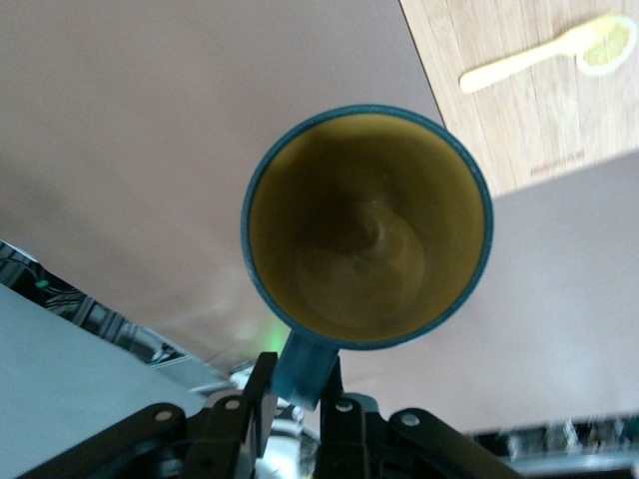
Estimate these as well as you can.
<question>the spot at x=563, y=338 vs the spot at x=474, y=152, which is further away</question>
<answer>The spot at x=563, y=338.</answer>
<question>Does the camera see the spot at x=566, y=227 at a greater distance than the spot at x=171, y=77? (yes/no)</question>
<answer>Yes.</answer>
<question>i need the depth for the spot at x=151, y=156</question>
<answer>577 millimeters.</answer>
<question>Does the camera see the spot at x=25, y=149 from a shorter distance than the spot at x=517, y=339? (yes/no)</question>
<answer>Yes.</answer>
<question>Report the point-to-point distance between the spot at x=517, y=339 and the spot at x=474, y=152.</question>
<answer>580 millimeters.</answer>
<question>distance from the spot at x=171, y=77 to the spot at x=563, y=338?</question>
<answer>971 millimeters.</answer>
